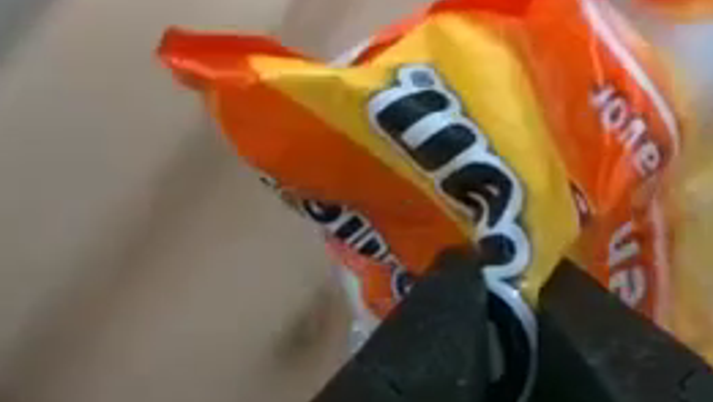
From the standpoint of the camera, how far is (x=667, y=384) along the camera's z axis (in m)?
0.070

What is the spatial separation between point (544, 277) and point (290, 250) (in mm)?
94

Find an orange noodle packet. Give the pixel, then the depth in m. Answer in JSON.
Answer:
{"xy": [591, 165], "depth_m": 0.108}

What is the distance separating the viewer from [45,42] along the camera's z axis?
0.653ft

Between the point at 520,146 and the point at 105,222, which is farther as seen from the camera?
the point at 105,222

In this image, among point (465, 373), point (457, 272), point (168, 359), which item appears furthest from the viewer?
point (168, 359)

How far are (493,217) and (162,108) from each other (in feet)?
0.365

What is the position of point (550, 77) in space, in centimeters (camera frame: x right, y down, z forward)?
(2.5, -1.6, 11.0)

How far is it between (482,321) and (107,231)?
12.4 cm

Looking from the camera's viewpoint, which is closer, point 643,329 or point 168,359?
point 643,329

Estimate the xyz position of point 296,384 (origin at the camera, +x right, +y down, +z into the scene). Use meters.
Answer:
(-0.011, 0.036, 0.179)

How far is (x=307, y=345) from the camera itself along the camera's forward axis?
0.180m

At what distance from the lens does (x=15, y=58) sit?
0.199 meters

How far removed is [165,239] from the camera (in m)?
0.188

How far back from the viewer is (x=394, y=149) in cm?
10.2

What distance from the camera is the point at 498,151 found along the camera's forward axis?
0.336 ft

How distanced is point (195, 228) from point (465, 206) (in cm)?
9.9

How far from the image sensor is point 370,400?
0.227ft
